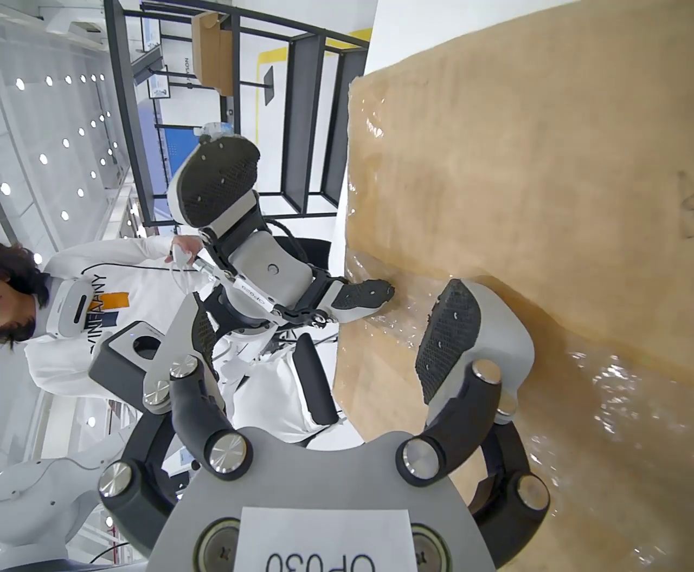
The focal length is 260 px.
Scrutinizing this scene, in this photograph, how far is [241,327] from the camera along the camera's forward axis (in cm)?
22.8

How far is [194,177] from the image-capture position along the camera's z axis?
5.12 inches

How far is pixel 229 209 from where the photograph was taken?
155 millimetres

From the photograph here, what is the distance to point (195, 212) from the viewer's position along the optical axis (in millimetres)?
137

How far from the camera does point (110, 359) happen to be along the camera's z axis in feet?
0.457

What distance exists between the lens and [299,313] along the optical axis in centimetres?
17.8
